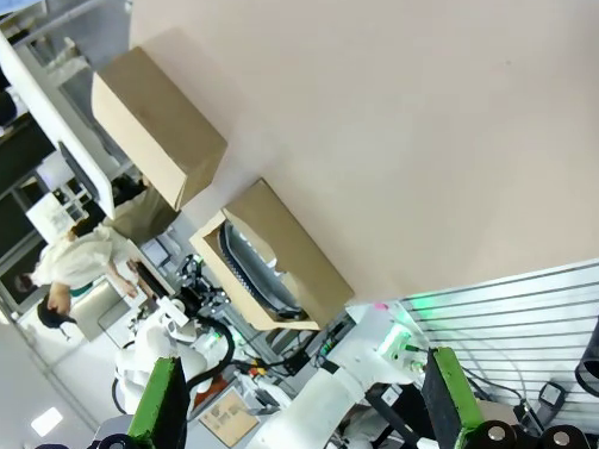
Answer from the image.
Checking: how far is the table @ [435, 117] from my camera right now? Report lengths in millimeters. 365mm
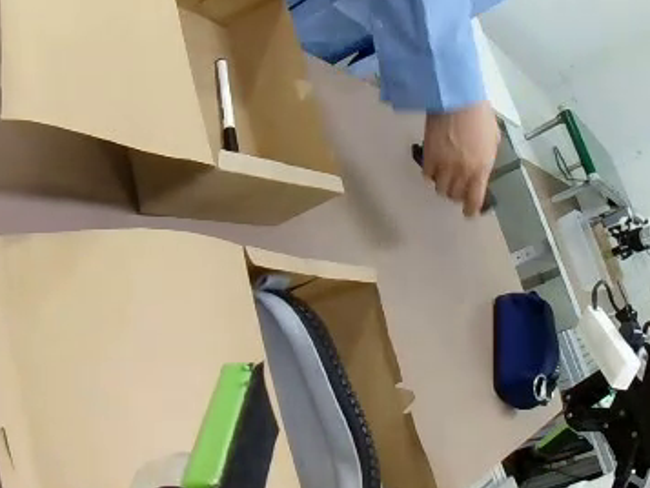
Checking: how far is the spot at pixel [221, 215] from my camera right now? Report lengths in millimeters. 573mm
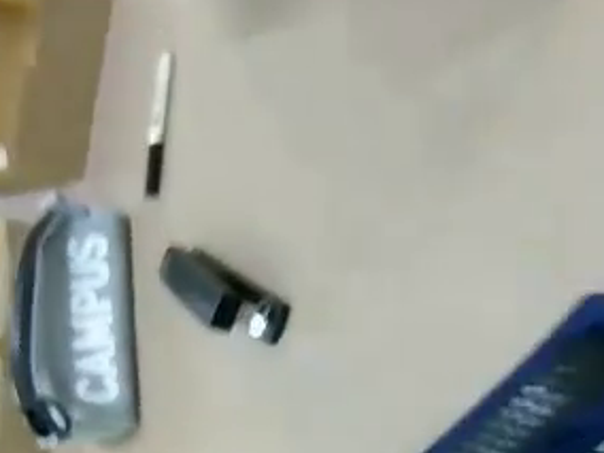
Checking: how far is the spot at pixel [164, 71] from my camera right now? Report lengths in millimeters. 711mm
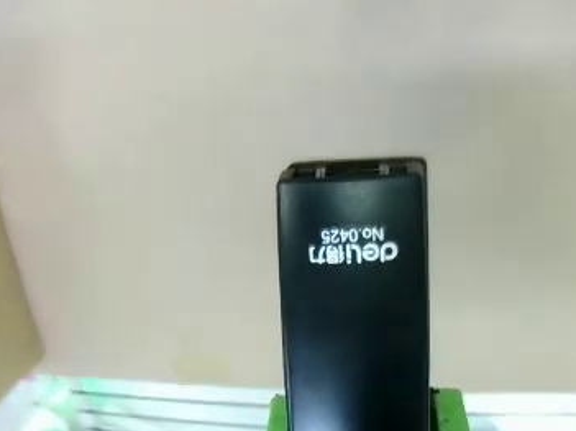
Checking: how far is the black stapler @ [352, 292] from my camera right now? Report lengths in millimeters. 108mm
